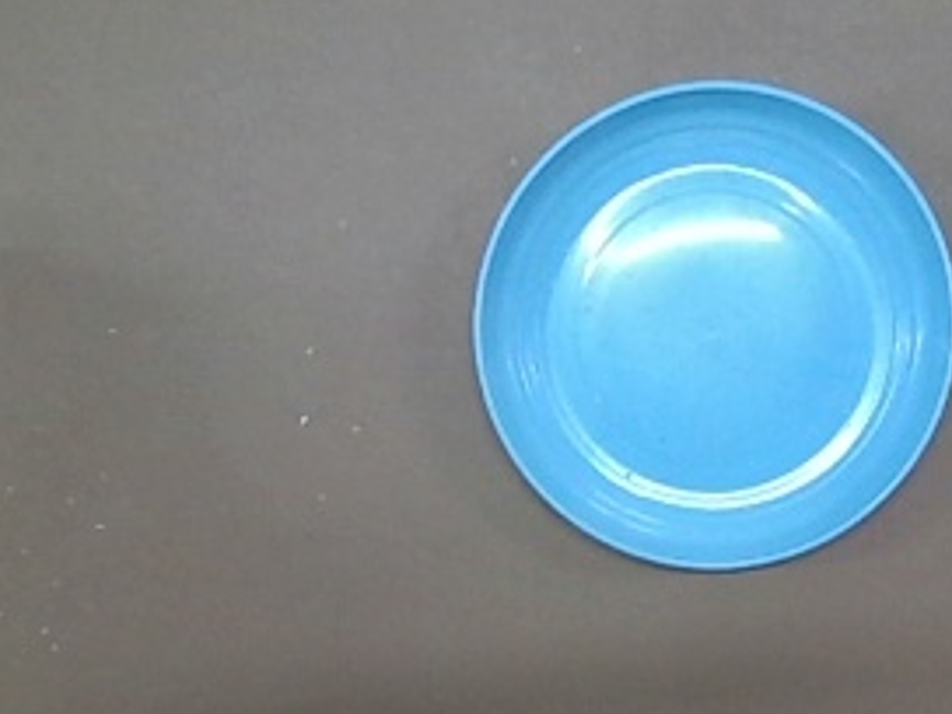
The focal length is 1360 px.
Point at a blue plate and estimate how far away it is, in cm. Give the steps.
Pixel: (715, 320)
Edge pixels: (717, 85), (717, 568)
Apparent size = 568 − 85 = 483 px
True size ≈ 19.8 cm
Distance from the camera = focal length × true size / apparent size = 1360 × 19.8 / 483 = 55.8 cm
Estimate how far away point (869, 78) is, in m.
0.56
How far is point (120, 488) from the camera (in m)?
0.59
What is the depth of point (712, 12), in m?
0.56
